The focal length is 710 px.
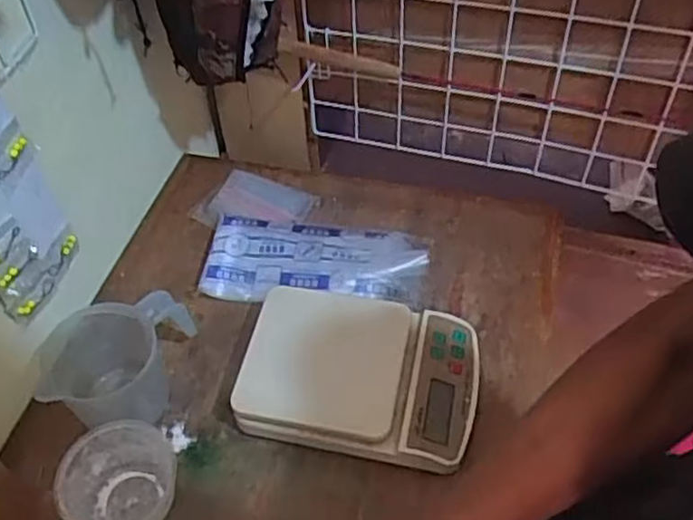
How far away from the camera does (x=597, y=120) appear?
80.4cm

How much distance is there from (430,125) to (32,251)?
0.491 meters

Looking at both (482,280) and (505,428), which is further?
(482,280)

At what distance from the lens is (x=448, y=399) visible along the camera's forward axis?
66.5 cm

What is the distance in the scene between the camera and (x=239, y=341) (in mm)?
746

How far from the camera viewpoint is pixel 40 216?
637 millimetres

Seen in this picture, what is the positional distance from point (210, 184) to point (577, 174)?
447 millimetres

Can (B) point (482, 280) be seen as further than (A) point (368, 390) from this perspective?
Yes

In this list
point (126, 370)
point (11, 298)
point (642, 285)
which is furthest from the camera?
point (642, 285)

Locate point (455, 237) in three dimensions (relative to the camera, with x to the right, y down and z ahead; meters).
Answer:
(0.126, -0.026, 0.831)

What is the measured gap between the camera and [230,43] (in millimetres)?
690

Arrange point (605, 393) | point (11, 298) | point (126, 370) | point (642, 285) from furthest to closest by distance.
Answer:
point (642, 285)
point (126, 370)
point (11, 298)
point (605, 393)

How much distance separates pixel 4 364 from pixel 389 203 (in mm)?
458

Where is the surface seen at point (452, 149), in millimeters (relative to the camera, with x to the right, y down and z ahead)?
(134, -140, 906)

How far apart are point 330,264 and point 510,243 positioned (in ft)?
0.690

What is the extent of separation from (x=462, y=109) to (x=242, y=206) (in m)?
0.287

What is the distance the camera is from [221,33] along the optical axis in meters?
0.676

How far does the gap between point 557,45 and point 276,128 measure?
0.396 metres

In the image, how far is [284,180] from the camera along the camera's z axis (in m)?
0.897

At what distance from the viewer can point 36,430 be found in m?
0.665

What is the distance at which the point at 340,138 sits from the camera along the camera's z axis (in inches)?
37.29

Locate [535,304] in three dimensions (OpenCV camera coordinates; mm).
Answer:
(201, 48, 762)

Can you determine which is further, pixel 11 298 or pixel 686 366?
pixel 11 298
